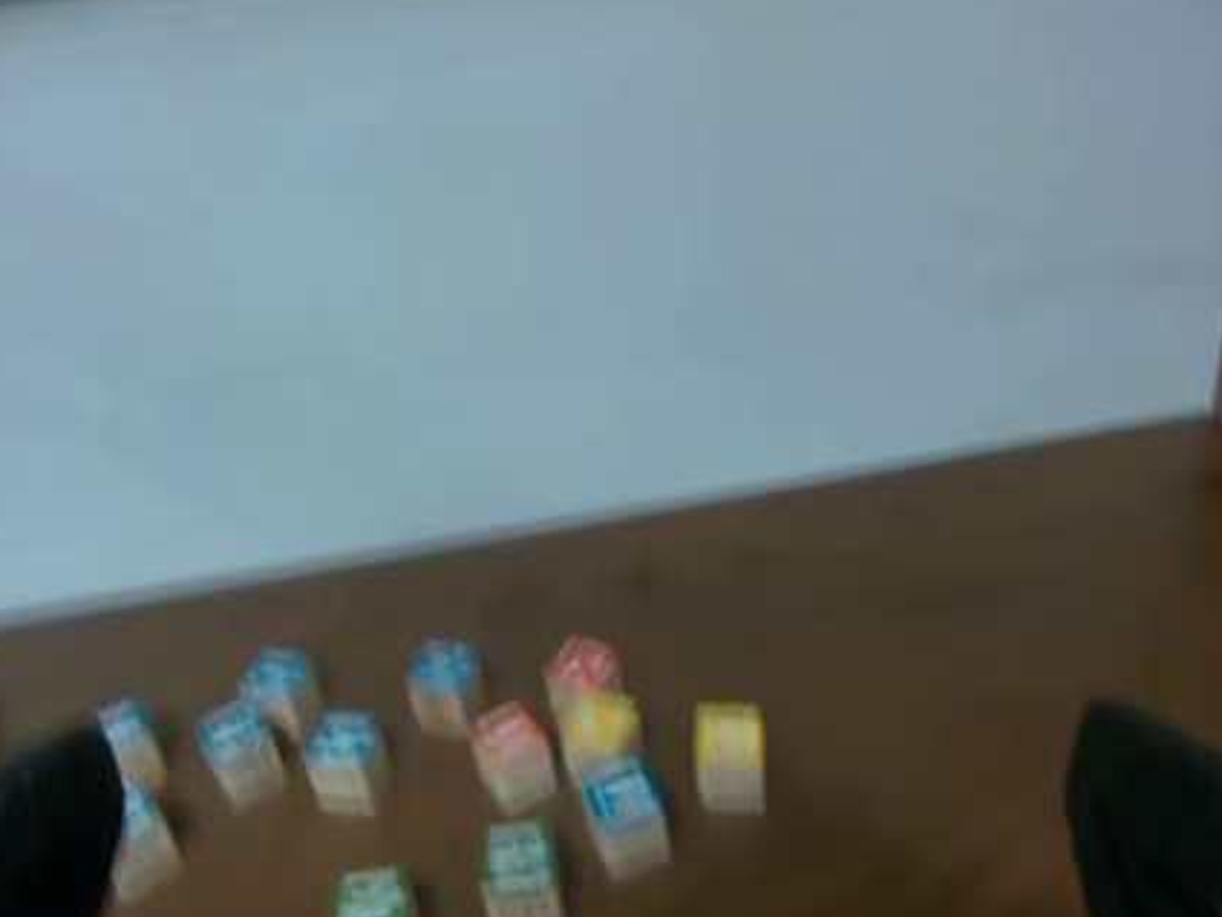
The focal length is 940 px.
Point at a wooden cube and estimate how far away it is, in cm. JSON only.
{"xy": [508, 736], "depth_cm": 45.6}
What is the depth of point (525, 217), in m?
0.57
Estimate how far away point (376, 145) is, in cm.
54.2
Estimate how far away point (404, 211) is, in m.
0.56
